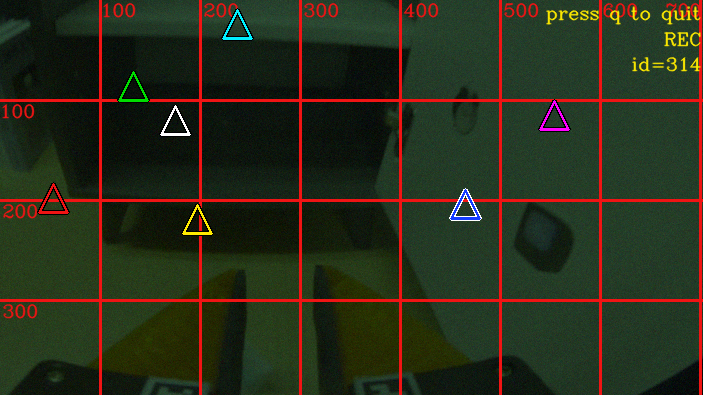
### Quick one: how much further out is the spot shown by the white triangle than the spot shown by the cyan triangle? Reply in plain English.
Compared with the spot shown by the cyan triangle, the spot shown by the white triangle is farther from the lens by 0.188 meters.

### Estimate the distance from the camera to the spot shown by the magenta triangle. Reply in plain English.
The distance from the camera to the spot shown by the magenta triangle is 0.203 meters.

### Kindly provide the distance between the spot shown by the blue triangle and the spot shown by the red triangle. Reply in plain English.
The distance separating the spot shown by the blue triangle and the spot shown by the red triangle is roughly 0.519 meters.

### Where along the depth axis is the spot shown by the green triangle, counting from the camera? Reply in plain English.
The distance from the camera to the spot shown by the green triangle is 0.519 meters.

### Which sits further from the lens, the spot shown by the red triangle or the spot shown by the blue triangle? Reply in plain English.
Between the spot shown by the blue triangle and the spot shown by the red triangle, the object deeper in the scene is the spot shown by the red triangle.

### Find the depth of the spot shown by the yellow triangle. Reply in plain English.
Looking through the camera, the spot shown by the yellow triangle is about 0.500 meters away.

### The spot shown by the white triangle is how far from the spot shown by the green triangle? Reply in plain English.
The distance of the spot shown by the green triangle from the spot shown by the white triangle is about 0.119 meters.

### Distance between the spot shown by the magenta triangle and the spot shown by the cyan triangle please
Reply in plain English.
The straight-line distance between the spot shown by the magenta triangle and the spot shown by the cyan triangle is 0.255 meters.

